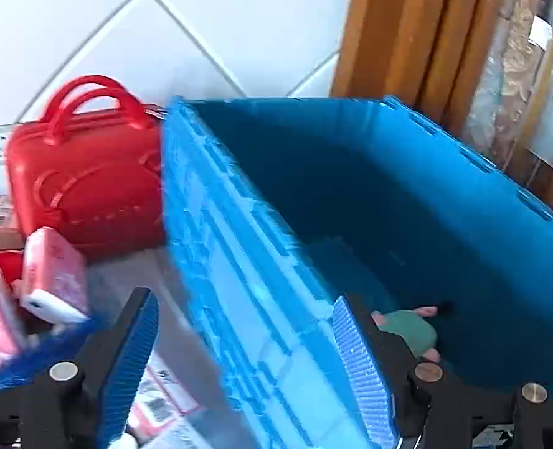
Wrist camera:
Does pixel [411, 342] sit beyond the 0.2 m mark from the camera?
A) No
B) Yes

B

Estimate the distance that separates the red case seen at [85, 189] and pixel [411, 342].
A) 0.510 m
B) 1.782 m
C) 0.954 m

A

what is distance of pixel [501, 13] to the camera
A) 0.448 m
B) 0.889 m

B

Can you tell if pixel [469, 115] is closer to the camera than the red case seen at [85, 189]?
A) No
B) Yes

A

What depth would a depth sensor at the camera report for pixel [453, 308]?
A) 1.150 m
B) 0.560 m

B

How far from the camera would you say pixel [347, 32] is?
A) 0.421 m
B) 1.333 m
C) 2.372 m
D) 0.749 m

D

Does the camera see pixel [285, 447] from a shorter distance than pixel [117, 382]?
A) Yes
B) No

B

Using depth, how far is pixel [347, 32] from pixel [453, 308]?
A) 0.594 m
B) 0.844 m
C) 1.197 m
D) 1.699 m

A

